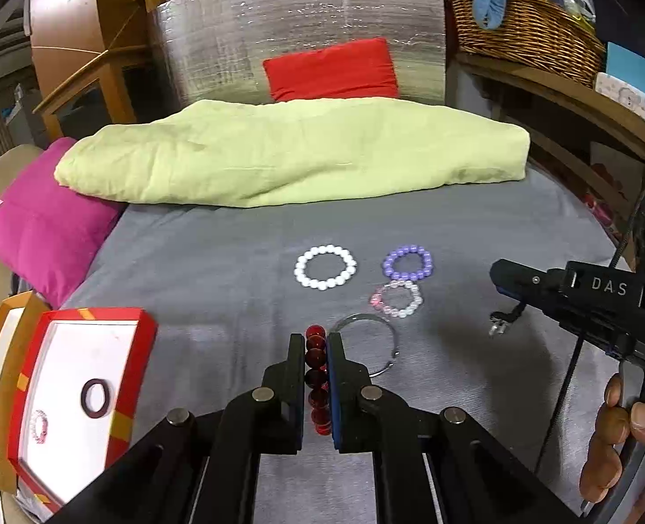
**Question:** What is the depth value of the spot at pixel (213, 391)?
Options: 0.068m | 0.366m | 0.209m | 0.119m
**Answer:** 0.209m

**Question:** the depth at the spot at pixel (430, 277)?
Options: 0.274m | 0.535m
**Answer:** 0.274m

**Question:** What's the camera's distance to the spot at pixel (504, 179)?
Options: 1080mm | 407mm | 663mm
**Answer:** 407mm

